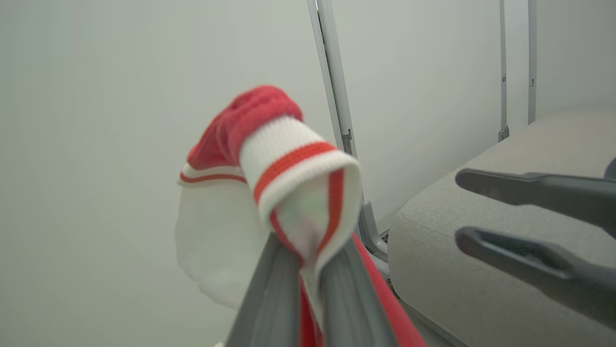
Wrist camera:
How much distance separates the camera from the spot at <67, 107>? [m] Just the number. 0.424
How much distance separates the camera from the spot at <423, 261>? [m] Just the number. 0.511
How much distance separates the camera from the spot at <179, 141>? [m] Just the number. 0.528
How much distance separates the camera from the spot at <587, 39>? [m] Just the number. 0.920
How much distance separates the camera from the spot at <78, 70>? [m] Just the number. 0.423
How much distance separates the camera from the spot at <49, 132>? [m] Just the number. 0.416
